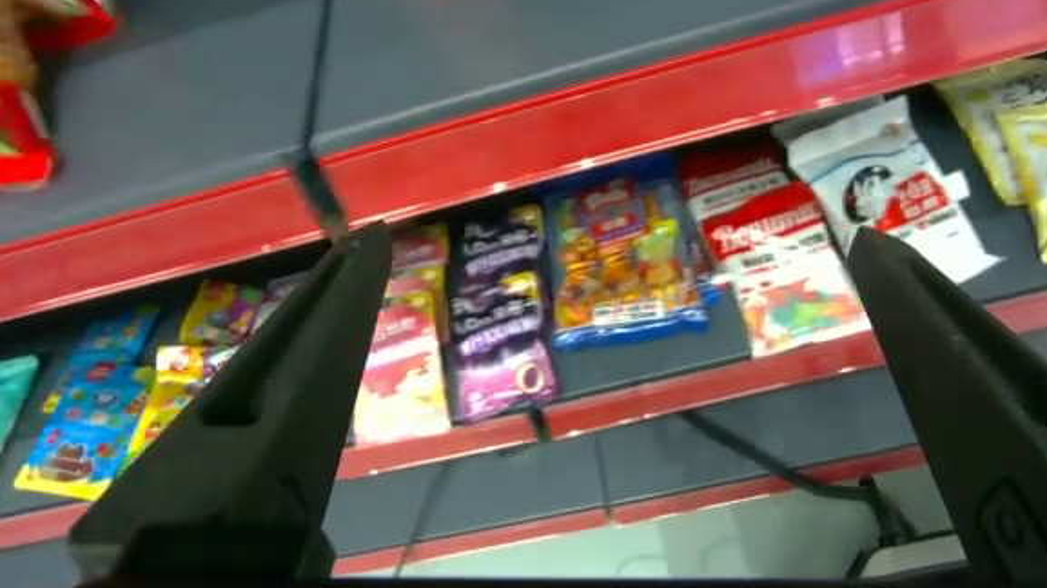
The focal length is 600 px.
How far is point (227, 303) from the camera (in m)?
0.787
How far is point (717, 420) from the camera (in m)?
0.976
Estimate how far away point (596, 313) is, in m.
0.636
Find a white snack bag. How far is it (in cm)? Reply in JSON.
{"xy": [864, 162], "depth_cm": 63.6}
